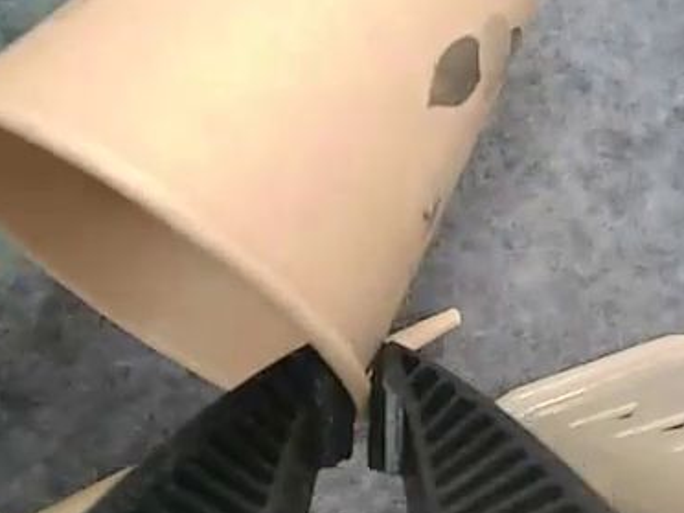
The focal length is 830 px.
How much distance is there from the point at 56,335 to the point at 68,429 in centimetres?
1.8

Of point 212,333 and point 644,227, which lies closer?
point 212,333

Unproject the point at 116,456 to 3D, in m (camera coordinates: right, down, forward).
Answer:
(-0.042, 0.038, 0.164)

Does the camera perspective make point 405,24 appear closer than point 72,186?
Yes

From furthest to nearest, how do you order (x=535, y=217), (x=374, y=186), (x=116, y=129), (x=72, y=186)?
(x=535, y=217) > (x=72, y=186) > (x=374, y=186) > (x=116, y=129)

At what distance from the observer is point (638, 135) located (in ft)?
0.634

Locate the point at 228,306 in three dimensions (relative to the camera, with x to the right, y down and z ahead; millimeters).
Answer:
(-21, 9, 155)

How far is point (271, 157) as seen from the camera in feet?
0.325

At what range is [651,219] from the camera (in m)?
0.192

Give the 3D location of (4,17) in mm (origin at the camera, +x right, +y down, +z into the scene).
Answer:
(-64, -46, 166)

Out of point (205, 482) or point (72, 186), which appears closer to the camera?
point (205, 482)

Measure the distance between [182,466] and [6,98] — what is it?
0.150 feet

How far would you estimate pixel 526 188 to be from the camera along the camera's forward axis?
0.610 ft

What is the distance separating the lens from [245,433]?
0.106 m

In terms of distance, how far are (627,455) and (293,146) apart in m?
0.075

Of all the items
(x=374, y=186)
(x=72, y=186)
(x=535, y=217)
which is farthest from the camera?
(x=535, y=217)

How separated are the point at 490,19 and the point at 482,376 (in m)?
0.081

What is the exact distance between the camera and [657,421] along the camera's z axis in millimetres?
142

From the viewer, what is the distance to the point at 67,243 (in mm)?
144

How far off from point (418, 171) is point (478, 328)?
0.227ft

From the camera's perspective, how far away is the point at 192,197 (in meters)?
0.092

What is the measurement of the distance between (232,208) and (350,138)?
2.1 centimetres

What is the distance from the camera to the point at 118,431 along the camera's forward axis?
0.164 m
